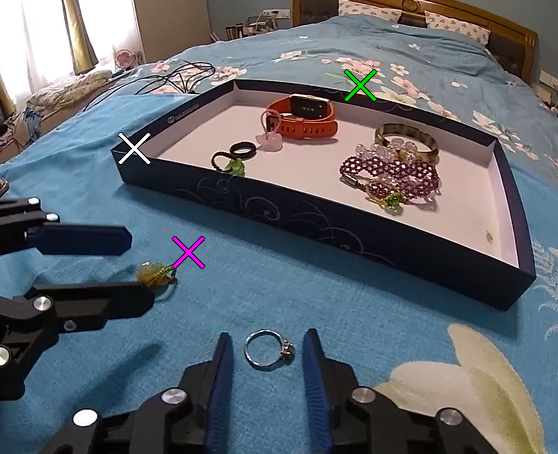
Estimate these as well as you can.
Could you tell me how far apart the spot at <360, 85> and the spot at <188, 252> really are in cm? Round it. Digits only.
52

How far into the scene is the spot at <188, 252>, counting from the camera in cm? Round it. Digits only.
17

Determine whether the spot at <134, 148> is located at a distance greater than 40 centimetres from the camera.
nope

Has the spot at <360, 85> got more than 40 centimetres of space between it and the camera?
yep

